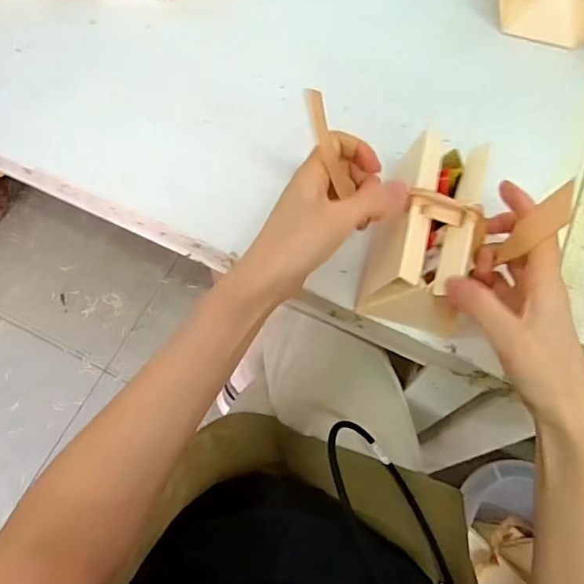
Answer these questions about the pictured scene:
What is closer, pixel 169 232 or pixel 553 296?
pixel 553 296

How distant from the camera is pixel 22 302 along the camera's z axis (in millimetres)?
1131

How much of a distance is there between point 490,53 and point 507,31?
3.4 centimetres

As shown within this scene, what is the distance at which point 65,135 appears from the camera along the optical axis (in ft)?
1.527

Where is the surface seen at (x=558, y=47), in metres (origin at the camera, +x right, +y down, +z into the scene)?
(0.266, -0.245, 0.542)

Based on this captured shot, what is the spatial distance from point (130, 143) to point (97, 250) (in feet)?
2.541

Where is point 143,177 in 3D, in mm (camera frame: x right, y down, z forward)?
(-133, -101, 459)

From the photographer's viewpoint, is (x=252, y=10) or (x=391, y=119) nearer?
(x=391, y=119)

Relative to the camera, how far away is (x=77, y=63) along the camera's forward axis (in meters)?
0.501

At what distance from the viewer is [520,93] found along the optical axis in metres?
0.518

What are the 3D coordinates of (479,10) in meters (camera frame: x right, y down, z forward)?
(0.191, -0.288, 0.549)

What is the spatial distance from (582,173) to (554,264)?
0.192 meters

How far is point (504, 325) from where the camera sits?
1.025 ft

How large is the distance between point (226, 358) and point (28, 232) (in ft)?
3.455

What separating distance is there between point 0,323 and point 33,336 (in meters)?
0.078

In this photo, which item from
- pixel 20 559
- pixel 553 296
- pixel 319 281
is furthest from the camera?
pixel 319 281

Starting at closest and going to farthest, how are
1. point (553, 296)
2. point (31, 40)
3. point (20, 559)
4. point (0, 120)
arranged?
point (20, 559) → point (553, 296) → point (0, 120) → point (31, 40)

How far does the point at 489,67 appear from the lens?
52.8cm

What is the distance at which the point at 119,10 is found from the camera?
53.3cm

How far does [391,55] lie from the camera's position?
527mm

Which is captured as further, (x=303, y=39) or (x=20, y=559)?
(x=303, y=39)

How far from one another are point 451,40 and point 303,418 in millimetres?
402

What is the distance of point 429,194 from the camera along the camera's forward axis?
0.368 m
